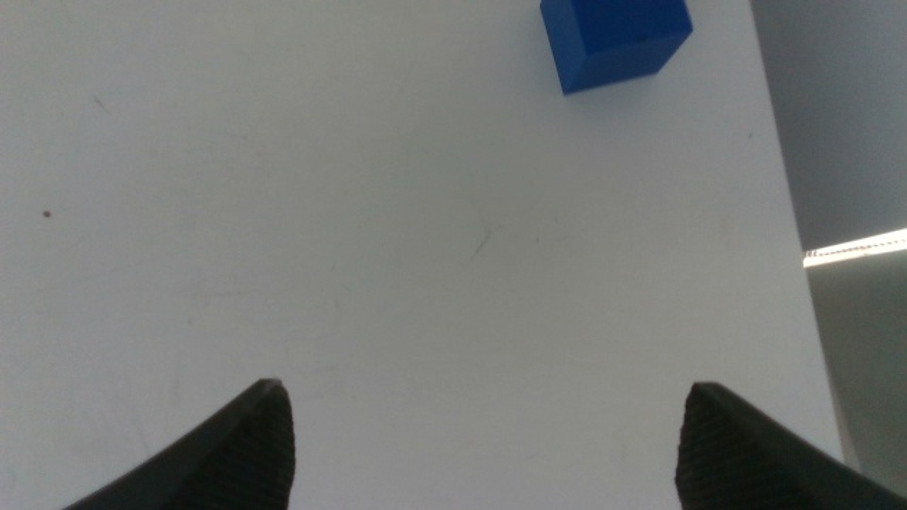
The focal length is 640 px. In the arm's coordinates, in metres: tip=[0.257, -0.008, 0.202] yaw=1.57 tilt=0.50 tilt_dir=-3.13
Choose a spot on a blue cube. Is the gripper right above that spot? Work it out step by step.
Blue cube: pixel (614, 34)
Spot straight below the gripper: (469, 376)
Gap right in the picture ≈ 0.061 m
Gap up in the picture ≈ 0.149 m
Picture right, in the arm's axes = (cos(yaw), sin(yaw)) = (cos(1.57), sin(1.57)) = (0.001, 1.000)
Picture up, in the arm's axes = (-sin(yaw), cos(yaw)) = (-1.000, 0.001)
Move = gap right × picture right + gap up × picture up = 0.061 × (0.001, 1.000) + 0.149 × (-1.000, 0.001) = (-0.149, 0.061) m
Goal = tip + move = (0.257, -0.008) + (-0.149, 0.061) = (0.108, 0.053) m
Length of the move = √((-0.149)² + 0.061²) = 0.161 m
Lined up (within 0.02 m)? 0.161 ≥ 0.02, so no
